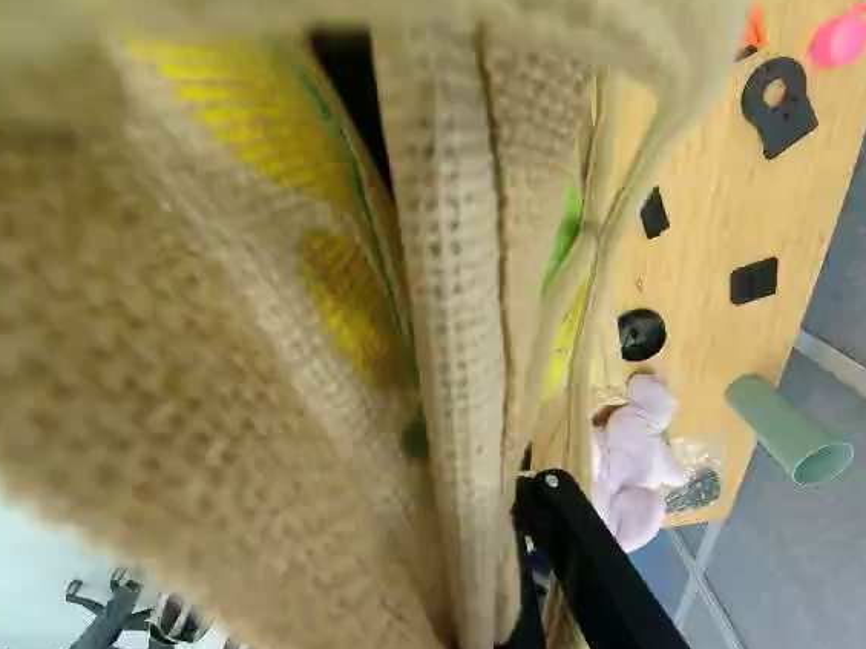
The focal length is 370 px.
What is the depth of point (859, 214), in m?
0.516
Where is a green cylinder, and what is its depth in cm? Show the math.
Position in the image: (813, 456)
Opposite edges: (770, 451), (799, 412)
Span in pixels = sqrt((799 - 770)^2 + (451 - 412)^2) = 49 px
Physical span ≈ 7.3 cm
Depth = focal length * physical span / span in pixels = 370 * 7.3 / 49 = 55.1 cm
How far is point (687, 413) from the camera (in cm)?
67.6
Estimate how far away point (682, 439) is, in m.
0.707
